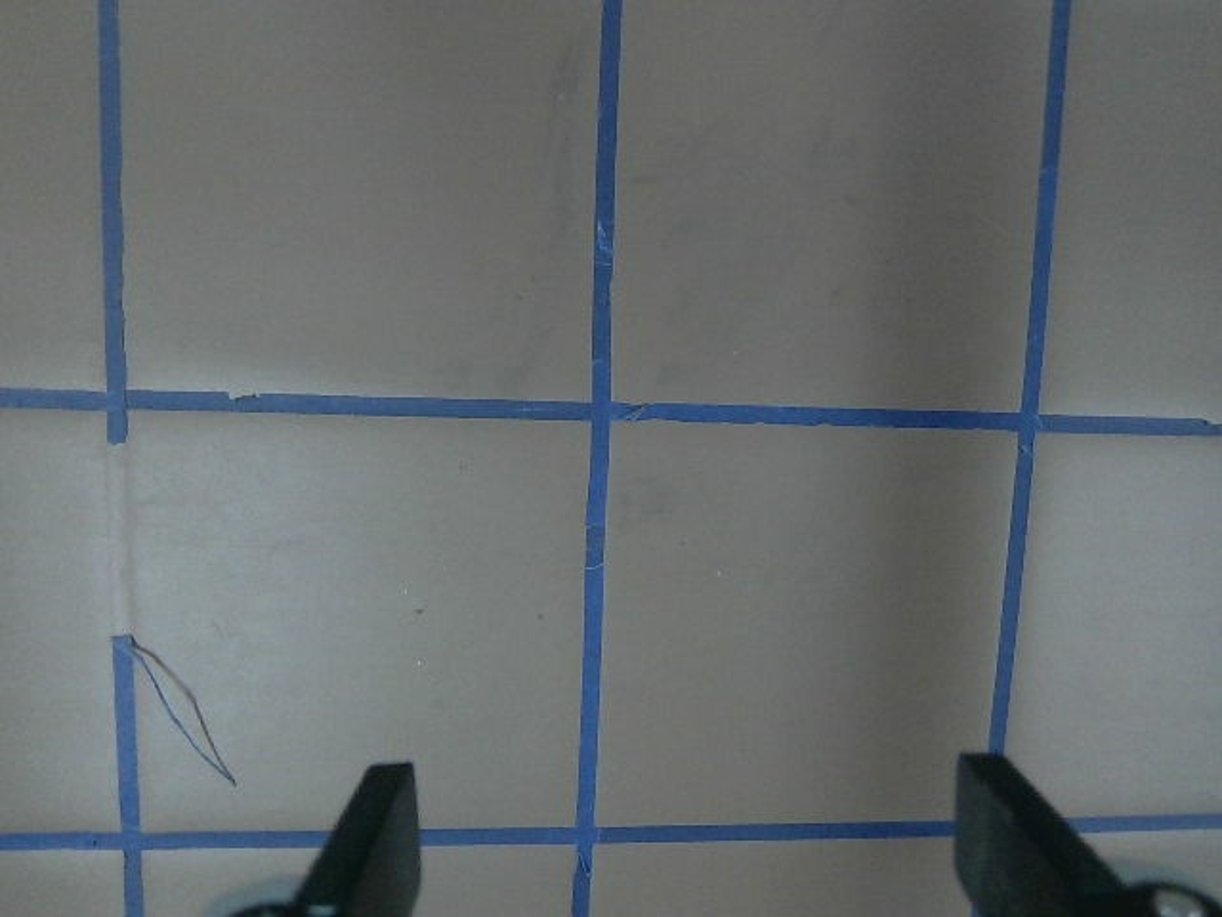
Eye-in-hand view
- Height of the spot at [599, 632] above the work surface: 0.0 inches
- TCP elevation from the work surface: 12.6 inches
